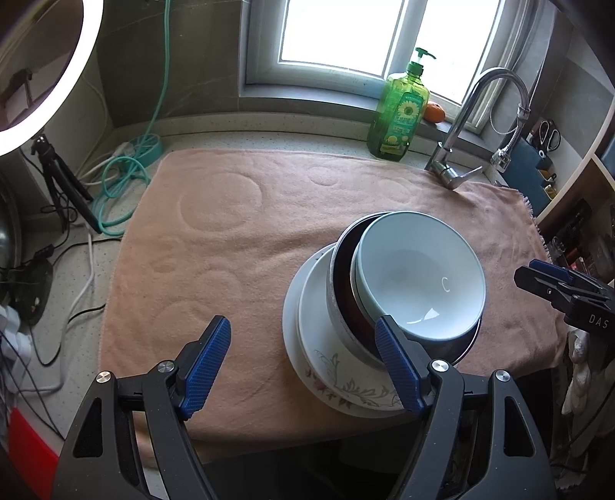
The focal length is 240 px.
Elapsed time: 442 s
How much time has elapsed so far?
442 seconds

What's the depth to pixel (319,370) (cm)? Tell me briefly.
About 17.4 cm from the camera.

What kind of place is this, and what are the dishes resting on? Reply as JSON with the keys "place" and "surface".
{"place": "kitchen counter by a window", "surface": "pinkish-brown towel"}

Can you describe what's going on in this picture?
Black gripper jaws with blue pads reach toward stacked bowls and plates on a pinkish towel, with a green pump bottle and a tap near a window behind.

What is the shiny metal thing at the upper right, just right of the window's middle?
A kitchen faucet

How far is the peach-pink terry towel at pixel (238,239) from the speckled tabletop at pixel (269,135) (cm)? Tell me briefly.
About 32.6 cm apart.

